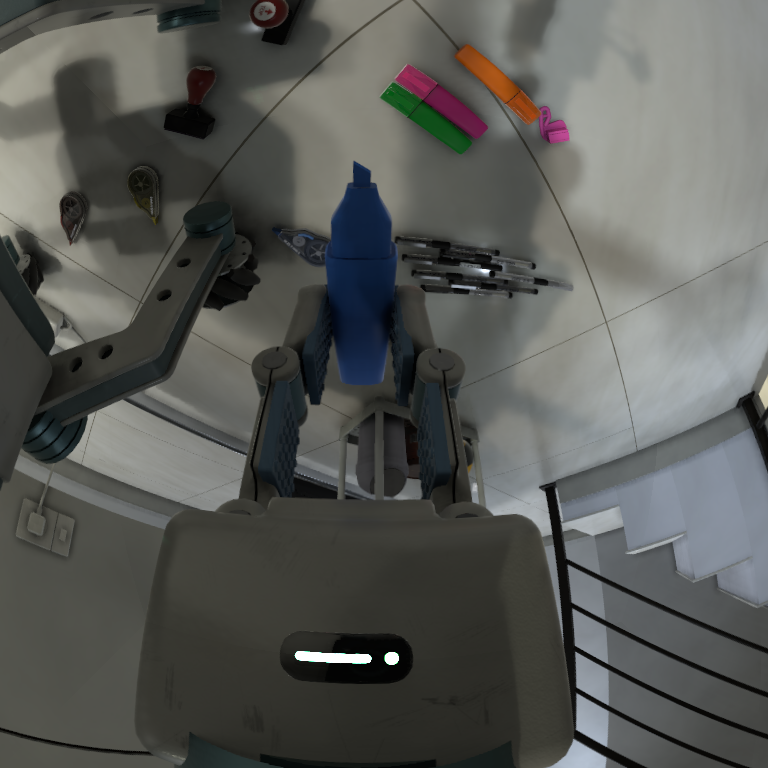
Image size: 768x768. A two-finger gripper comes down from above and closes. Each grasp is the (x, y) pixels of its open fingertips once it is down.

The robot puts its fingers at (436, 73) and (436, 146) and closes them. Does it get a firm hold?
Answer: Yes

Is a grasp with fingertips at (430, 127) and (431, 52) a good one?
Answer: No

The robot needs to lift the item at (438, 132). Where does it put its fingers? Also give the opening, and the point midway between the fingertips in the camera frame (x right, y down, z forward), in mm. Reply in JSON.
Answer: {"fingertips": [[414, 132], [456, 86]], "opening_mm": 72, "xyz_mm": [54, -292, 291]}

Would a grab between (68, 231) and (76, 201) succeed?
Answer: No

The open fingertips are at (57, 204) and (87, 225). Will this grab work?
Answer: Yes

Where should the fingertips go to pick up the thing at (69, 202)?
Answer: [[57, 205], [86, 227]]

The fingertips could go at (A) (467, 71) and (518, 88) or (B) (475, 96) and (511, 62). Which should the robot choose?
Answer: B

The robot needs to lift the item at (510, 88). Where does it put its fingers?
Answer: [[481, 94], [510, 68]]

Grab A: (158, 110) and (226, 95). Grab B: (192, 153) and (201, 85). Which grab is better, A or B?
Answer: A

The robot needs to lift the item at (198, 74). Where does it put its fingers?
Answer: [[184, 95], [213, 103]]

